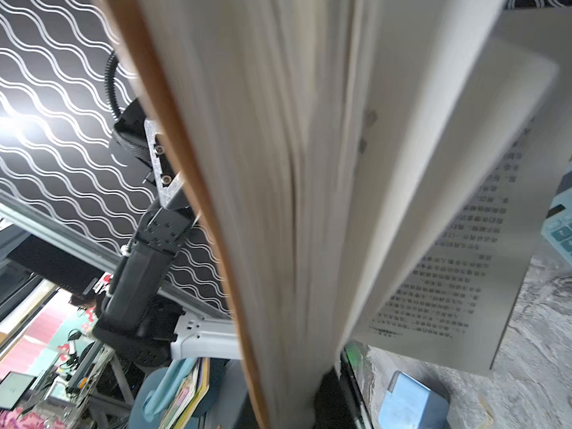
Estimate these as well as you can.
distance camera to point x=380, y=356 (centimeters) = 50.5
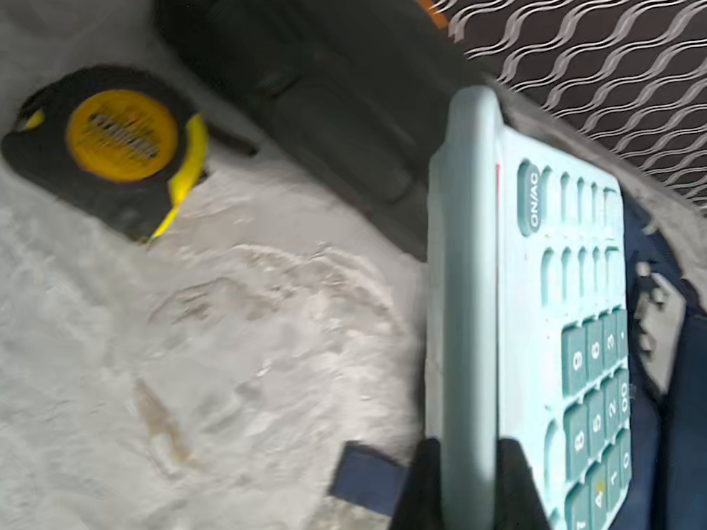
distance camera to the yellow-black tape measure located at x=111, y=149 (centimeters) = 26.2
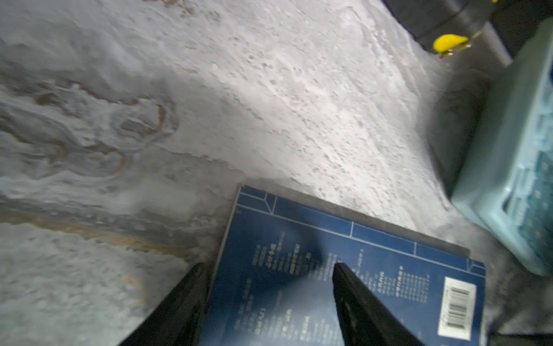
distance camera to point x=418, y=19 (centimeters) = 13.2
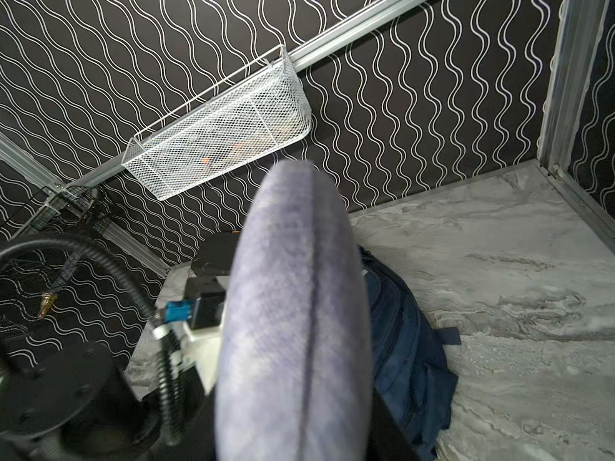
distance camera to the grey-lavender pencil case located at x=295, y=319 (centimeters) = 6.7
